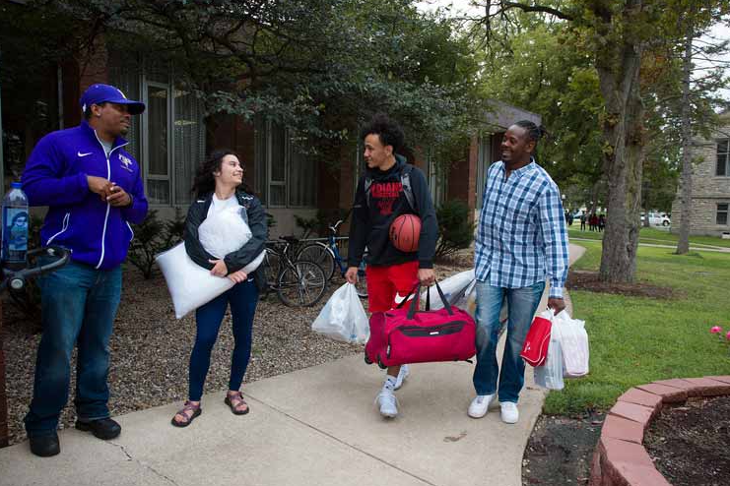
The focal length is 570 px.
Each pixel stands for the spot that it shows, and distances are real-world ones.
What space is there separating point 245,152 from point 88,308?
9.15 metres

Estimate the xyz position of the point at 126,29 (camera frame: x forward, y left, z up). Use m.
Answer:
(8.22, 3.33, 3.00)

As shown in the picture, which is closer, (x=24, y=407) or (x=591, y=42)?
(x=24, y=407)

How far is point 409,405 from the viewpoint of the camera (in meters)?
4.07

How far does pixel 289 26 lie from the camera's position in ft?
23.2

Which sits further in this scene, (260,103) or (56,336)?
(260,103)

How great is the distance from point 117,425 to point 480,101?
10.8 m

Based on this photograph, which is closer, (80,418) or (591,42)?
(80,418)

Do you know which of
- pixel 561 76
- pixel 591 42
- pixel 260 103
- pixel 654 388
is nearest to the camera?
pixel 654 388

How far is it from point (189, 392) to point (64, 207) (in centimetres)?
138

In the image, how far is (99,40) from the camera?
29.3 ft

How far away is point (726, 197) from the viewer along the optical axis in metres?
36.1

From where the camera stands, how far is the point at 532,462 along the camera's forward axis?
3368 mm

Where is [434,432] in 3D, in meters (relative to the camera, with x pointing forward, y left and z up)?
(3.63, -0.45, -1.21)

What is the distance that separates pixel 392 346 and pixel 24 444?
2103mm

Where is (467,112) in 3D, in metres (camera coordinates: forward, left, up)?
(10.89, -1.96, 2.49)

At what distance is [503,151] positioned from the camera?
3638mm

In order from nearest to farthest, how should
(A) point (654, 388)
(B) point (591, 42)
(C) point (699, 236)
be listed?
1. (A) point (654, 388)
2. (B) point (591, 42)
3. (C) point (699, 236)

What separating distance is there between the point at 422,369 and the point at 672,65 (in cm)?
1088

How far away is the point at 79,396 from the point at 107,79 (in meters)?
8.20

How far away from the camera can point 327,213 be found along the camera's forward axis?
13863mm

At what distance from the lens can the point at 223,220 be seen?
11.7 feet

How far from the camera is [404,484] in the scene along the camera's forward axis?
9.68ft
